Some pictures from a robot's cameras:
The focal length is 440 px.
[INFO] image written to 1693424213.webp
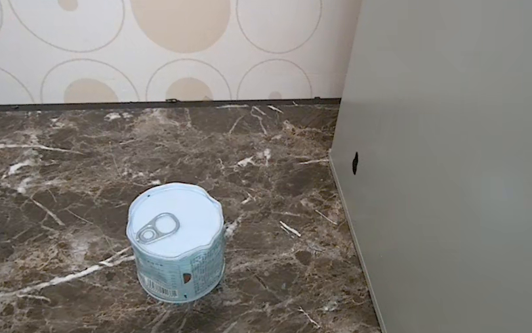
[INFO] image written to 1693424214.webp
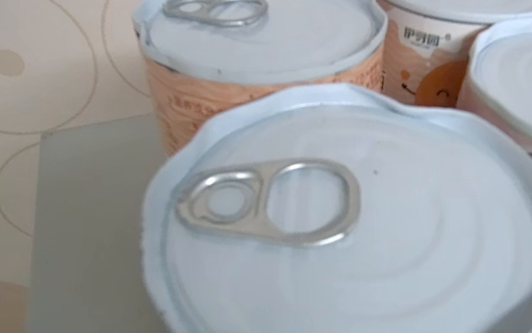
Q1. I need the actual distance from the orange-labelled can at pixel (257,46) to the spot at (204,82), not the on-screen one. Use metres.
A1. 0.020

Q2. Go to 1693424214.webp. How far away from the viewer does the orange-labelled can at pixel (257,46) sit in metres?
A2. 0.126

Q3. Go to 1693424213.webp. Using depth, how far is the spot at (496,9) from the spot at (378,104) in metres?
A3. 0.162

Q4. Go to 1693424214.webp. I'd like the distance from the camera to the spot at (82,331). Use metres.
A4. 0.136

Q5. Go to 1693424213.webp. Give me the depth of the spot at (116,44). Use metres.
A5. 0.561

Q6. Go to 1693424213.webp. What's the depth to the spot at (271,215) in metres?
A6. 0.465

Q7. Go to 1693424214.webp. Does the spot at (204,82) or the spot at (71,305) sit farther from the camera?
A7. spot at (71,305)

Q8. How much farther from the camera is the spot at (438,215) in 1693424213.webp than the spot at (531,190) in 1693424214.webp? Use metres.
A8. 0.198

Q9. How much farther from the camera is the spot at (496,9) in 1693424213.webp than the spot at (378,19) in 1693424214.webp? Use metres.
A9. 0.077

